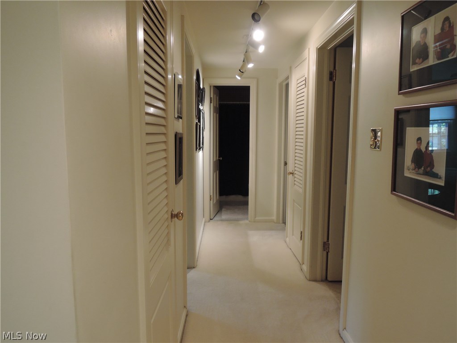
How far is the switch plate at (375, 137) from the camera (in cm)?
167.0
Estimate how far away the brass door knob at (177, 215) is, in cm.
166.6
